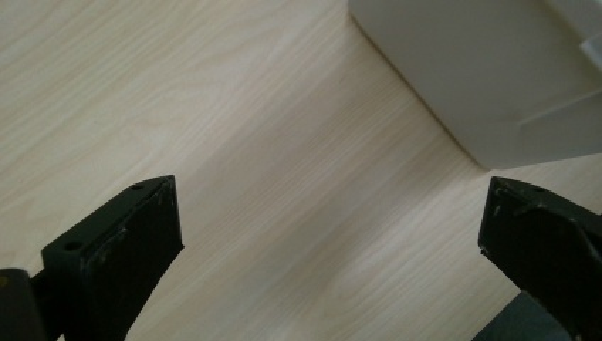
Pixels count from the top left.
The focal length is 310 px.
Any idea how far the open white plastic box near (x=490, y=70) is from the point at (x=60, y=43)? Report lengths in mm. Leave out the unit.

284

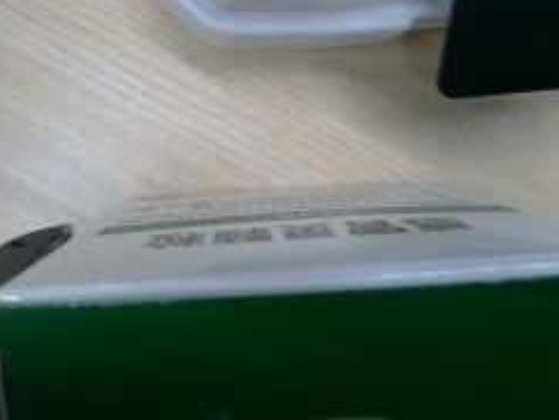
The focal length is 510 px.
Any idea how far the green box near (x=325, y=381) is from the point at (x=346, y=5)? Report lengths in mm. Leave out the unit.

77

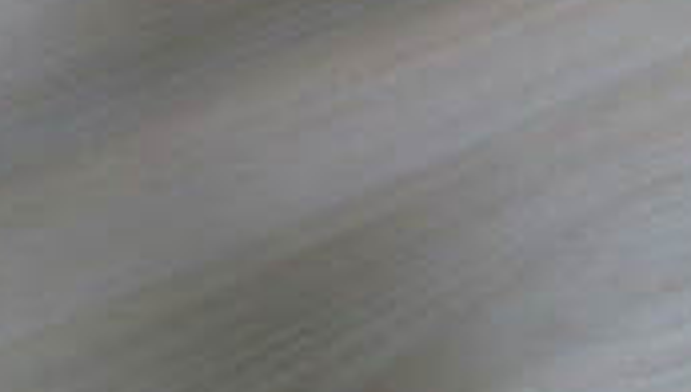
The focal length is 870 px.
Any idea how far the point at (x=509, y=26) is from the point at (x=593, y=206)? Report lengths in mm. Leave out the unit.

38

